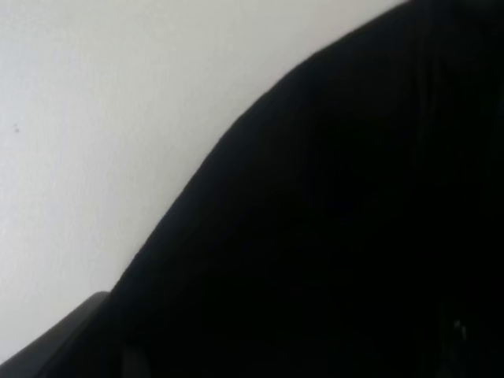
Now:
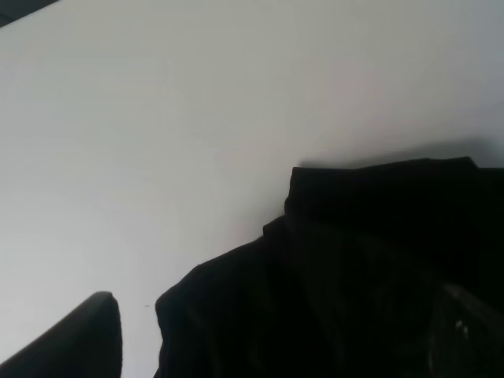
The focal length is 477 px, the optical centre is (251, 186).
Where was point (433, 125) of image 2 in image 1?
out of view
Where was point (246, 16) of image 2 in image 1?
out of view
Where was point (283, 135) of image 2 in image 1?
out of view
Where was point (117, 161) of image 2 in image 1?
out of view
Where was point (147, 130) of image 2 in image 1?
out of view
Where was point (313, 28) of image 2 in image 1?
out of view
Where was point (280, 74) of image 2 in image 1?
out of view
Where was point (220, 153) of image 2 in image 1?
out of view
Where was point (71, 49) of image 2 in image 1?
out of view
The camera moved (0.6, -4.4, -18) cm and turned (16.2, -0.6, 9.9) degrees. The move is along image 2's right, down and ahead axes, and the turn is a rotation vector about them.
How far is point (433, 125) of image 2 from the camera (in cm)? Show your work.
In image 1: out of view, so can't triangulate
Depth ≈ 29.0 cm
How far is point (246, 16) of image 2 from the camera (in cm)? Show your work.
In image 1: out of view, so can't triangulate
Depth ≈ 28.7 cm
